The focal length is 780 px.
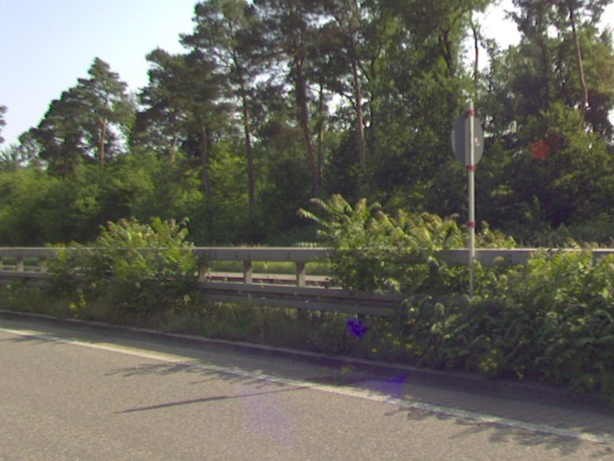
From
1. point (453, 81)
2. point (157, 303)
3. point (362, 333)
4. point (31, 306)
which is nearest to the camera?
point (362, 333)

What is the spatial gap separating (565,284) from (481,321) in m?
1.09

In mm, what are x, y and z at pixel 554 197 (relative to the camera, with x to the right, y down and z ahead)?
(12468, -1610, 38078)

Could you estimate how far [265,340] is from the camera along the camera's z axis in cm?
1058

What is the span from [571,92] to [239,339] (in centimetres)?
6318

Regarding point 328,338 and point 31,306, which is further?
point 31,306

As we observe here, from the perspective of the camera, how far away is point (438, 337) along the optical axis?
27.2ft

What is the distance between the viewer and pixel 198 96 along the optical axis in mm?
58617

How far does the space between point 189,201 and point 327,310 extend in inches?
2621

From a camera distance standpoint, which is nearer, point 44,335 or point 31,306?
point 44,335

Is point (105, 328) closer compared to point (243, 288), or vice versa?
point (243, 288)

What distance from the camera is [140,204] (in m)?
67.9

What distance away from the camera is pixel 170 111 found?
64595 mm

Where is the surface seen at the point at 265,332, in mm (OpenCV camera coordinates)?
(-531, 1338, 10874)

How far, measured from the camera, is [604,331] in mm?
6829

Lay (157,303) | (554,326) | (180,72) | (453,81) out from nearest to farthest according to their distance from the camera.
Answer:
(554,326) → (157,303) → (453,81) → (180,72)

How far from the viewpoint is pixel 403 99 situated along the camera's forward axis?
43.6 m

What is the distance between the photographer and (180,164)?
80.6 metres

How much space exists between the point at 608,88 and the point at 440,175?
113 ft

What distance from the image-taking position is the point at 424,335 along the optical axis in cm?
855

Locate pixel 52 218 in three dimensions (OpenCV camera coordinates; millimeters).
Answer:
(-23333, -1134, 78379)

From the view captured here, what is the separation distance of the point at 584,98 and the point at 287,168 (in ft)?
81.8

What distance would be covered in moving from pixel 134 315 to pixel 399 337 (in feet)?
19.3
